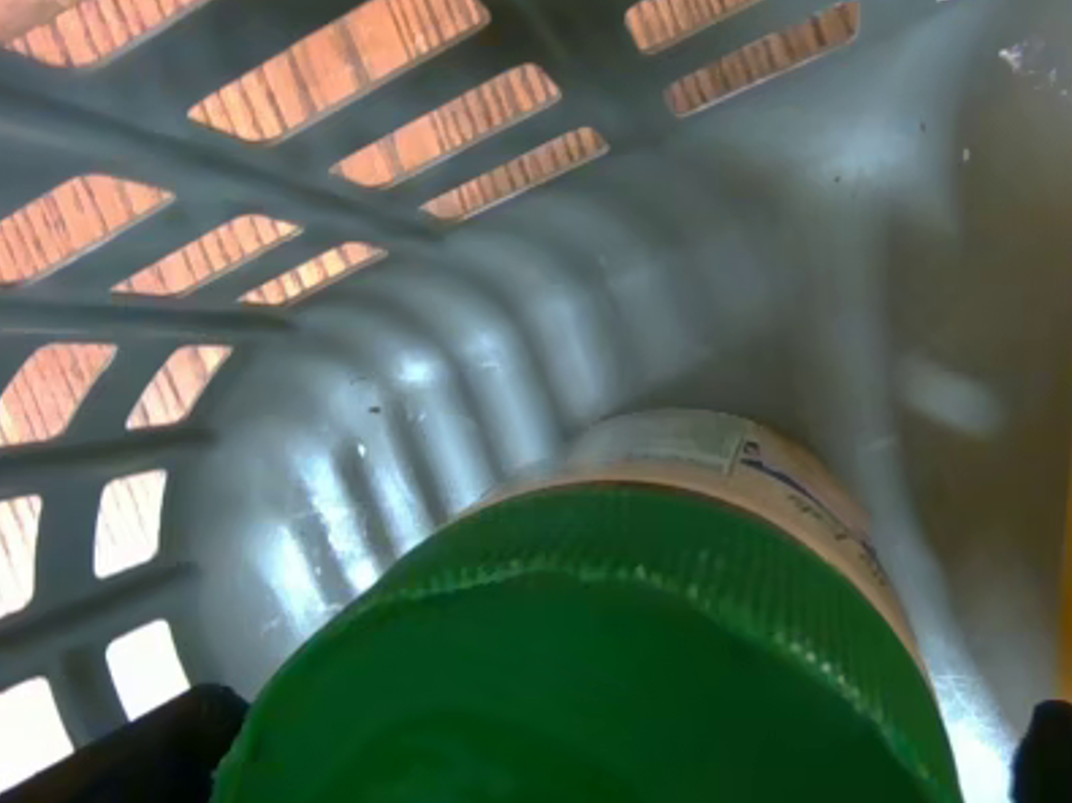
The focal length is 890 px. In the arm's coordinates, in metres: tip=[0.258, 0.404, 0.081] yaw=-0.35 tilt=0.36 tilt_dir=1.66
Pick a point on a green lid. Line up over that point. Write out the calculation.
Green lid: at (606, 722)
Spot straight below the gripper: (627, 739)
Offset right in the image ~ 0.003 m
Offset up in the image ~ 0.016 m
Image right, in the arm's axes = (cos(yaw), sin(yaw)) = (cos(-0.35), sin(-0.35)) = (0.939, -0.343)
Image up, in the arm's axes = (-sin(yaw), cos(yaw)) = (0.343, 0.939)
Move = offset right * image right + offset up * image up = 0.003 * (0.939, -0.343) + 0.016 * (0.343, 0.939) = (0.008, 0.014) m
Target = tip + move = (0.258, 0.404) + (0.008, 0.014) = (0.266, 0.418) m
Length of the move = sqrt(0.008**2 + 0.014**2) = 0.016 m
Lined up before the move (within 0.02 m)? 0.016 < 0.02, so yes
